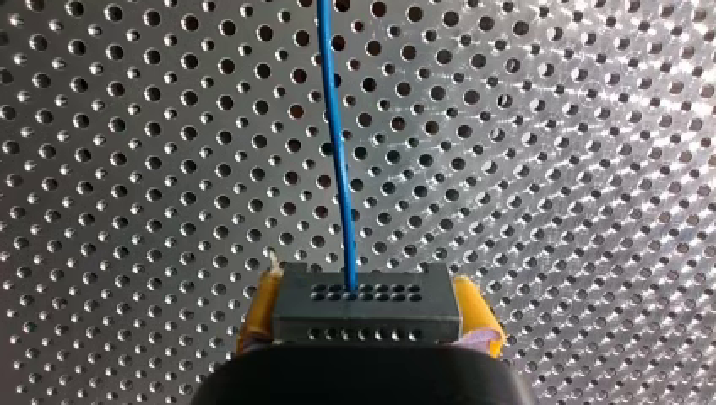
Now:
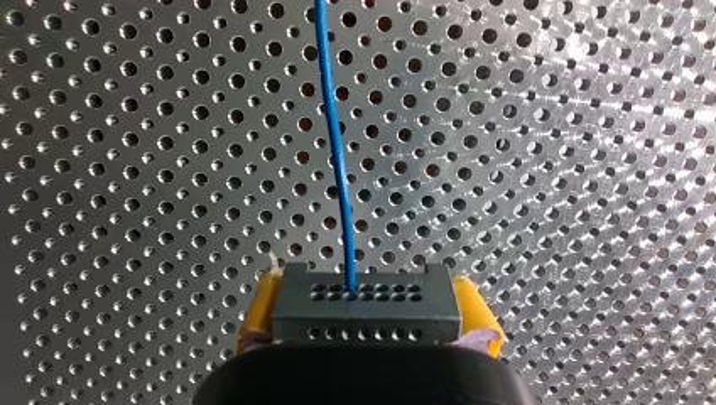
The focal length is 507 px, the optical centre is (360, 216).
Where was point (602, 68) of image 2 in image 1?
[599, 58]
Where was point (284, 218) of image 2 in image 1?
[275, 206]
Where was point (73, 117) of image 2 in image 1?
[58, 101]
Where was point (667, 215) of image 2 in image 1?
[661, 207]
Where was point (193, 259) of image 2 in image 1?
[182, 247]
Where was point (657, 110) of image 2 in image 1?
[654, 102]
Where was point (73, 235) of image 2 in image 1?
[59, 222]
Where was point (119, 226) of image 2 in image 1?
[106, 214]
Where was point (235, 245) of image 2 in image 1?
[225, 233]
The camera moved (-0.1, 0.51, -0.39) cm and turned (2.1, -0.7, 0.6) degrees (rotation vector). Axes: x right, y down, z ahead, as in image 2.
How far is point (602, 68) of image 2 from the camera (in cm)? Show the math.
In image 1: (599, 58)
Lens distortion: small
Without the rotation = (599, 58) rotated by (-2.1, 0.7, -0.6) degrees = (602, 75)
Disparity in y = 75 - 68 = 7 px, too small to triangulate
Depth ≈ 30.2 cm
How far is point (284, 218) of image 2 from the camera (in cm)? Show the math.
In image 1: (275, 206)
Lens distortion: small
Without the rotation = (275, 206) rotated by (-2.1, 0.7, -0.6) degrees = (281, 225)
Disparity in y = 225 - 218 = 7 px, too small to triangulate
Depth ≈ 31.9 cm
